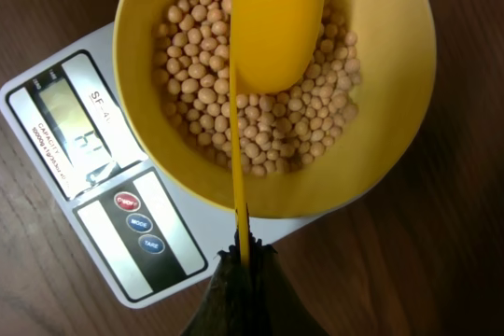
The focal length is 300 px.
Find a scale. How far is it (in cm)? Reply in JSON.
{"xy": [154, 233], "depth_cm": 17.6}
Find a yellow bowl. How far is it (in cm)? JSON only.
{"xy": [391, 23], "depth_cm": 13.0}
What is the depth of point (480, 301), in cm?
22.2
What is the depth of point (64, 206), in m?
0.174
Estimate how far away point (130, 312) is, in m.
0.199
